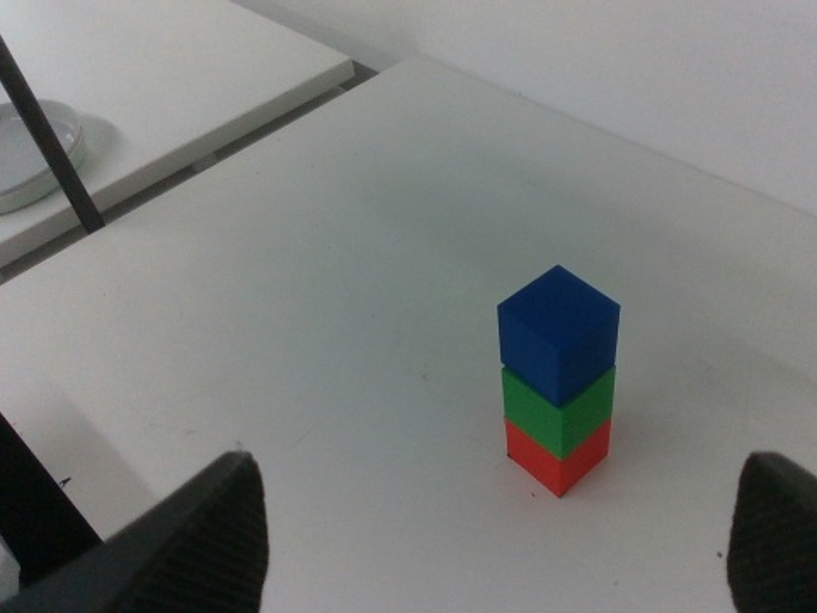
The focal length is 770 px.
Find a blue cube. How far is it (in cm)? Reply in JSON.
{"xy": [555, 317], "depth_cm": 42.2}
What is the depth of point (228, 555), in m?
0.102
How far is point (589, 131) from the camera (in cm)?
81.7
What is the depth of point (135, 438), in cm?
57.1
